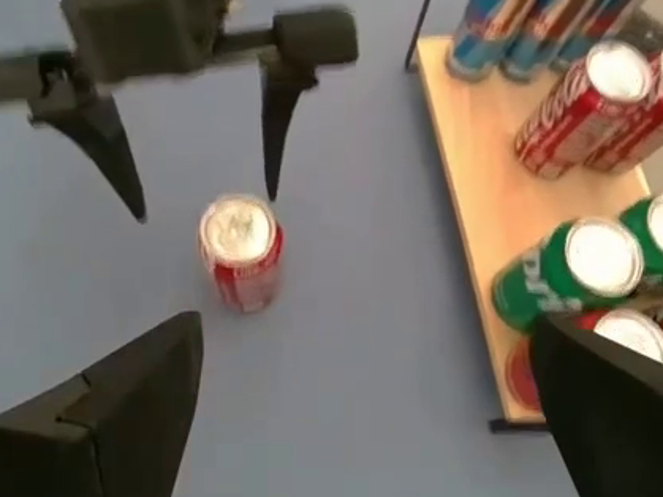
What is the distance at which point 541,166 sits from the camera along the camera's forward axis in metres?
0.494

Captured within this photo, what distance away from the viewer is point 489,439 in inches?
18.05

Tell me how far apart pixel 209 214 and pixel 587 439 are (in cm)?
31.7

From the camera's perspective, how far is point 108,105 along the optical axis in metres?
0.269

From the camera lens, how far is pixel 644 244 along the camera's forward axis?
0.364m

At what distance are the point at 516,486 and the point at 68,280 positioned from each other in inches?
17.38

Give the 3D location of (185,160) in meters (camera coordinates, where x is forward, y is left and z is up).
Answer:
(0.525, 0.150, 0.090)

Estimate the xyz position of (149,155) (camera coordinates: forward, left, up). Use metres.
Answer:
(0.523, 0.187, 0.095)

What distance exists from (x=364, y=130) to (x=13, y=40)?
406 mm

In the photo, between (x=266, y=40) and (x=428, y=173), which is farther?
(x=428, y=173)

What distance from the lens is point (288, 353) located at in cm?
46.3

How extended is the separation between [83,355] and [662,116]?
53.7 cm

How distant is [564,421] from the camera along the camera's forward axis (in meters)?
0.093

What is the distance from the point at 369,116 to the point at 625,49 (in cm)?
25.2

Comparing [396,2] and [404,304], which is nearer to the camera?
[404,304]

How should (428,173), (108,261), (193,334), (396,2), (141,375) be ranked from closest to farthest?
(141,375) < (193,334) < (108,261) < (428,173) < (396,2)

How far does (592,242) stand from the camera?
0.350 m

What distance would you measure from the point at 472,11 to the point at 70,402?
504mm

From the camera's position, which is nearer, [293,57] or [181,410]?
[181,410]

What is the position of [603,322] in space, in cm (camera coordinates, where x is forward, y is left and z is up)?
(33.1, -17.6, -4.8)

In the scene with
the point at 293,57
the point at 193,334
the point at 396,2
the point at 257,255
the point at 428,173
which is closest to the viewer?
the point at 193,334

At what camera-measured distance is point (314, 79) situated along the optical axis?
272mm

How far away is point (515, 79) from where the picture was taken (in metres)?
0.546
